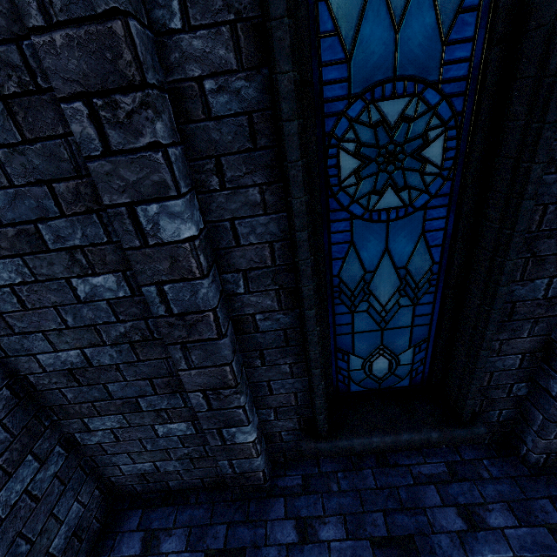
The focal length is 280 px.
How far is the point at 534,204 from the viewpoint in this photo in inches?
69.7

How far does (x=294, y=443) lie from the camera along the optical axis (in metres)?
2.98

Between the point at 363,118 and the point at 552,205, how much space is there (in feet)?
4.36

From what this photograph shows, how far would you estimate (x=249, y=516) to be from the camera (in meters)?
2.75

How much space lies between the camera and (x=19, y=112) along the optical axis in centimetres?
132

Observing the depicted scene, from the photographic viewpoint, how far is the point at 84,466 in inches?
106

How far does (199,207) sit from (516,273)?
226 cm

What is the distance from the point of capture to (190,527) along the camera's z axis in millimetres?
2740

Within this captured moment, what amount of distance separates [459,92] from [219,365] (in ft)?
7.70

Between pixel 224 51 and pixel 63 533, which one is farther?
pixel 63 533

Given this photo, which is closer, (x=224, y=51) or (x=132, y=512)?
(x=224, y=51)

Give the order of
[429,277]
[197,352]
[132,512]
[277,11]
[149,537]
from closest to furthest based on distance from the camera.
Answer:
[277,11] < [197,352] < [429,277] < [149,537] < [132,512]

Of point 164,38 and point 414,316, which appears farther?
point 414,316

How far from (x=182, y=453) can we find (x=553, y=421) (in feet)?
11.0

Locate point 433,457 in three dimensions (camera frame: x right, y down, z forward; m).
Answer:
(1.66, 1.91, 2.98)

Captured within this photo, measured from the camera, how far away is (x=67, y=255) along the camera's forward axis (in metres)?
1.68

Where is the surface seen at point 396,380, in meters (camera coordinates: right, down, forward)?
(1.22, 1.06, 2.88)

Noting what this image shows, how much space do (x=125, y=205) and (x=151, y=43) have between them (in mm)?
773

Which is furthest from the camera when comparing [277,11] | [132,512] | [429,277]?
[132,512]

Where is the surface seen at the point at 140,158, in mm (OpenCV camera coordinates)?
(-677, -587, 1366)

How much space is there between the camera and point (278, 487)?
116 inches

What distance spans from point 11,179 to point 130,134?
2.43ft

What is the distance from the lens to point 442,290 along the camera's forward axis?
7.72 ft
